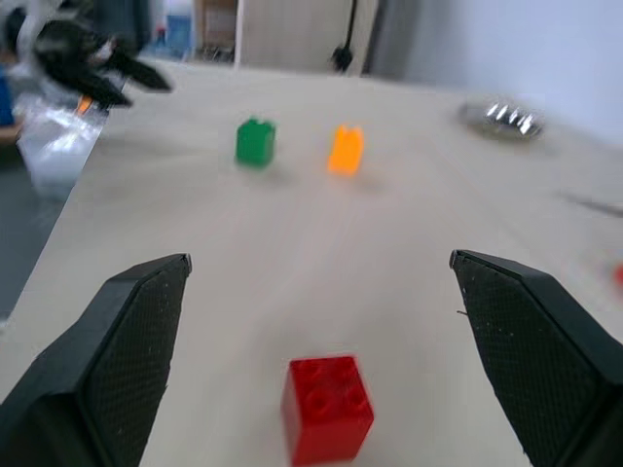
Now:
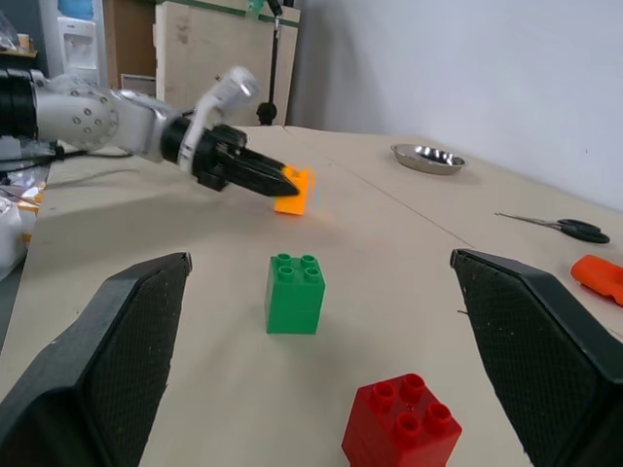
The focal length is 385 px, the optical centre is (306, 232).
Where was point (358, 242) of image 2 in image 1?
[380, 211]
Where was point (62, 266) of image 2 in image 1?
[97, 207]
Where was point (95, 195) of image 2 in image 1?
[142, 141]
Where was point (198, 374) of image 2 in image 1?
[179, 319]
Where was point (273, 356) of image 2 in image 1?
[251, 314]
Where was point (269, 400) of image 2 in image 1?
[232, 353]
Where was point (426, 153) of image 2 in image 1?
[499, 117]
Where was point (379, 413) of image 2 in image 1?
[300, 387]
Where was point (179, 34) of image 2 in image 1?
out of view
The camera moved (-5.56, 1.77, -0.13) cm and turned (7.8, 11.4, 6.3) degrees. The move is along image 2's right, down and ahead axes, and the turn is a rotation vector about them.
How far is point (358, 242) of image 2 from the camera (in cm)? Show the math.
Same point in image 1: (380, 211)
Lens distortion: small
Corrected for the turn = (380, 211) rotated by (-7.8, -11.4, -6.3) degrees = (303, 260)
Parallax in x = 303 - 358 = -55 px
Pixels from centre = 303 - 306 = -3 px
Depth = (focal length * move right - pixels from centre * move ahead) / parallax = (385 * (-5.56) - (-3) * (-0.13)) / (-55) = (-2140.6 - 0.39) / (-55) = -2140.99 / (-55) = 38.9 cm
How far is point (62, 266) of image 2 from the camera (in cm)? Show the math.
Same point in image 1: (97, 207)
Lens distortion: small
Corrected for the turn = (97, 207) rotated by (-7.8, -11.4, -6.3) degrees = (-16, 291)
Parallax in x = -16 - 62 = -78 px
Pixels from centre = -16 - 306 = -322 px
Depth = (focal length * move right - pixels from centre * move ahead) / parallax = (385 * (-5.56) - (-322) * (-0.13)) / (-78) = (-2140.6 - 41.86) / (-78) = -2182.46 / (-78) = 28.0 cm
